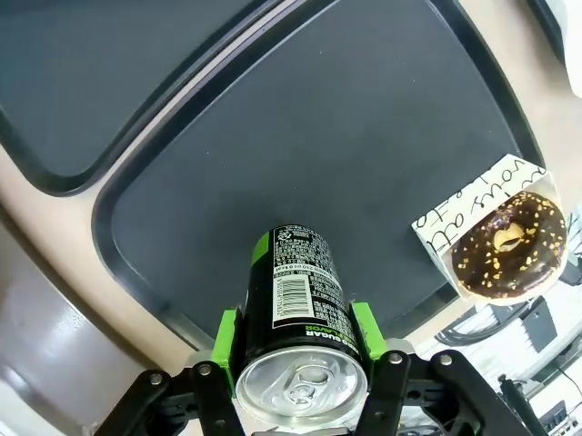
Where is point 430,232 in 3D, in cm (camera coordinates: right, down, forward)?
(10.2, 0.7, 22.6)

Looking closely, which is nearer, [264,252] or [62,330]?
[264,252]

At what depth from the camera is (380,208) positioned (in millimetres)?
243

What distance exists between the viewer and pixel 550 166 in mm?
232

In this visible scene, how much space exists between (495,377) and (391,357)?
0.662 metres

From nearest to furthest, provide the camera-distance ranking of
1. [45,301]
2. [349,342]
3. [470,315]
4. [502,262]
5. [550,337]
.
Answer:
[349,342], [502,262], [45,301], [470,315], [550,337]

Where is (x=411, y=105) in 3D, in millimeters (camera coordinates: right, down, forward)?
(87, -83, 215)

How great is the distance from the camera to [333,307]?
137 mm

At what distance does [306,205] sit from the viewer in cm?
24.0

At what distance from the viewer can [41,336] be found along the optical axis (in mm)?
285

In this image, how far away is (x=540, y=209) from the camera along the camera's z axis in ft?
0.593

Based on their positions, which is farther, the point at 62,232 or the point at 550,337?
the point at 550,337

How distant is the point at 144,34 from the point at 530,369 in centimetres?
88.4

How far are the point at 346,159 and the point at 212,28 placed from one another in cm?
13.2

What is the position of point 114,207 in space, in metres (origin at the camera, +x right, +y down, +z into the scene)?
(-0.139, -0.012, 0.235)

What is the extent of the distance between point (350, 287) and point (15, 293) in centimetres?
35.1

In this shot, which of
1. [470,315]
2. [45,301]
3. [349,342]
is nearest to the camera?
[349,342]

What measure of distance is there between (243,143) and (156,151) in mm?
64

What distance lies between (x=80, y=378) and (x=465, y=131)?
0.474 meters

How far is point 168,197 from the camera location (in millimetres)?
235

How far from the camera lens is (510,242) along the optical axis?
188 millimetres

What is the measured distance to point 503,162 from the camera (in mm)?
225

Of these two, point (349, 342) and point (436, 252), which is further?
point (436, 252)
